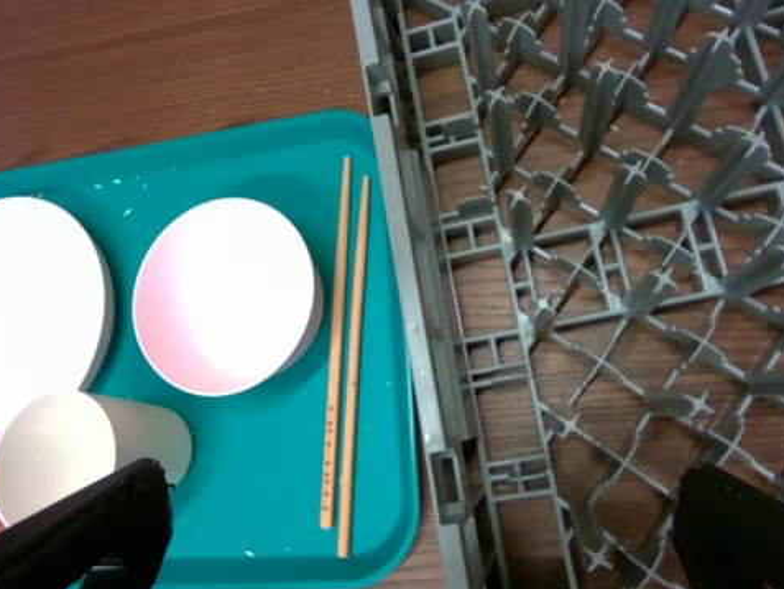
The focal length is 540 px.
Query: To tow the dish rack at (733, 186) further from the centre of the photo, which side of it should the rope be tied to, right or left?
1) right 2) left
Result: 1)
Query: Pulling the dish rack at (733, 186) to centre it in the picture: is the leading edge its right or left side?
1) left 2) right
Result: 1)
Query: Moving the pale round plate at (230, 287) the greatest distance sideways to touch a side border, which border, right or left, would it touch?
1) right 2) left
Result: 1)
